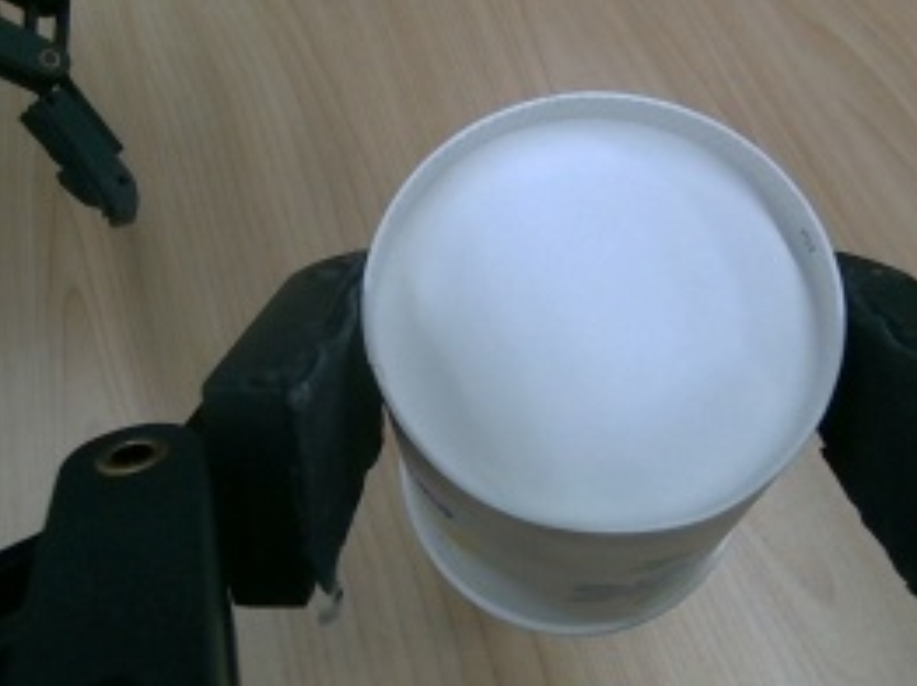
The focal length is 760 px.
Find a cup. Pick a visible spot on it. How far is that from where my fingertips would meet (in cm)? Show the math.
Where the fingertips would meet: at (590, 309), depth ≈ 11.2 cm
Cup: at (607, 323), depth ≈ 8.7 cm
Ahead = object depth - fingertip depth = 8.7 - 11.2 = -2.5 cm
Right of the fingertips ≈ 0.0 cm
Down from the fingertips ≈ 0.0 cm
Total distance = sqrt(ahead^2 + right^2 + down^2) = sqrt((-2.5)^2 + 0.0^2 + 0.0^2) = 2.5 cm
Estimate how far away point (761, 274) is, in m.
0.09
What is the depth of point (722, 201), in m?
0.09
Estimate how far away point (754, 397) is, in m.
0.08
